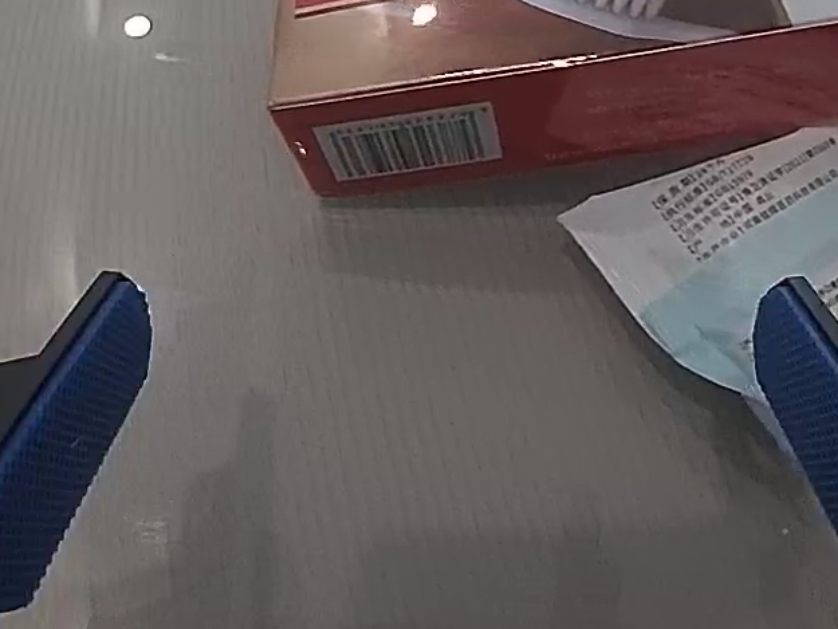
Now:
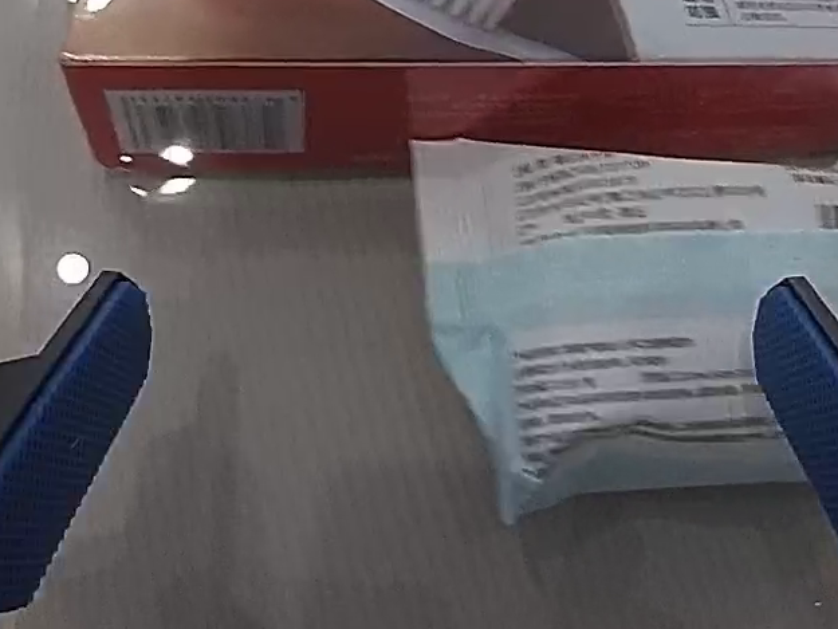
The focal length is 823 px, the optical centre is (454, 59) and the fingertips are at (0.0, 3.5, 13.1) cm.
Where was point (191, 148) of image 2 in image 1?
[399, 169]
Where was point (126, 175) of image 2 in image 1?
[339, 202]
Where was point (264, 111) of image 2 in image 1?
[460, 125]
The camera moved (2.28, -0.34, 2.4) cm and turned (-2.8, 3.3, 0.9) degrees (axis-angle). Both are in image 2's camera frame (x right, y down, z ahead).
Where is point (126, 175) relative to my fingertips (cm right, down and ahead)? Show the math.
Same point in image 1: (339, 202)
Lens distortion: too large to triangulate
Depth ≈ 16.1 cm
Right of the camera ≈ -6.8 cm
Down from the camera ≈ 2.4 cm
Offset = (right, down, depth) − fingertips = (-6.8, 2.4, 16.1) − (0.0, 3.5, 13.1) = (-6.8, -1.1, 3.0) cm
Is that point where the fingertips would close? no
